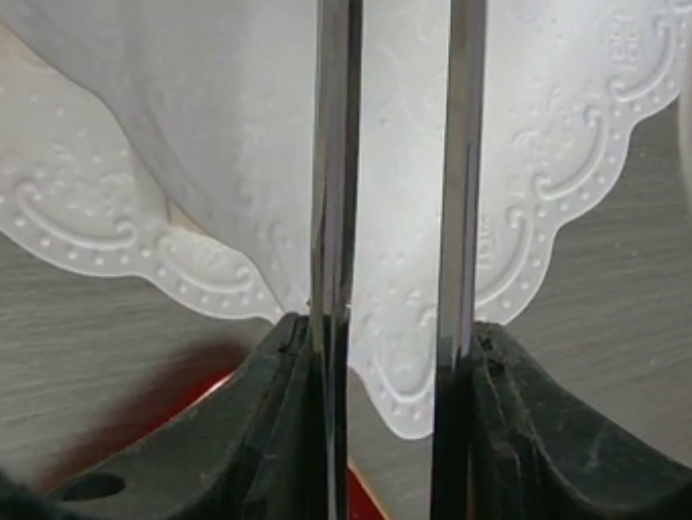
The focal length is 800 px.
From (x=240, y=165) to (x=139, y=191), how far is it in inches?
5.50

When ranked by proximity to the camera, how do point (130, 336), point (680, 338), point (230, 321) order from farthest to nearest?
1. point (680, 338)
2. point (230, 321)
3. point (130, 336)

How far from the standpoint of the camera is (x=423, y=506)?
0.440 metres

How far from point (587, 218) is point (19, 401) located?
0.319m

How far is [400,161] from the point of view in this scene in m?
0.195

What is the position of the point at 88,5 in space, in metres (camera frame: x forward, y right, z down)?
(0.140, -0.045, -0.044)

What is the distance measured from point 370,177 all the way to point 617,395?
1.302 feet

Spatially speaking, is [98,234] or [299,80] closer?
[299,80]

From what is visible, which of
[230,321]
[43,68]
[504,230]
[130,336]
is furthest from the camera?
[230,321]

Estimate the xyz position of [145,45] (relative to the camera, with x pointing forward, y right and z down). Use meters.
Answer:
(0.148, -0.037, -0.039)

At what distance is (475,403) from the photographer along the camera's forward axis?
9.9 centimetres

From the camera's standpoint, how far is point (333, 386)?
0.126 meters

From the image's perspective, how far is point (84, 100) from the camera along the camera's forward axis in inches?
11.07

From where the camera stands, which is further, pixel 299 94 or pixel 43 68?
pixel 43 68

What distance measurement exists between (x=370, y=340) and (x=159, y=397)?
0.158m

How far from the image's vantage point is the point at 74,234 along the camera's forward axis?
0.278 metres

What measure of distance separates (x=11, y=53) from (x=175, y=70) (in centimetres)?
13.7

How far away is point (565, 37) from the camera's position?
21.9 centimetres

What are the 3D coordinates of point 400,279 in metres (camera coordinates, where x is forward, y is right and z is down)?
(0.204, 0.014, 0.005)

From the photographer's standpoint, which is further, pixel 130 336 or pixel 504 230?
pixel 130 336

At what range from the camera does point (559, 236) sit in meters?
0.454

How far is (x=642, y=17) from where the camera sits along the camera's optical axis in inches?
9.17

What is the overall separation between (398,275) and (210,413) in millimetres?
114
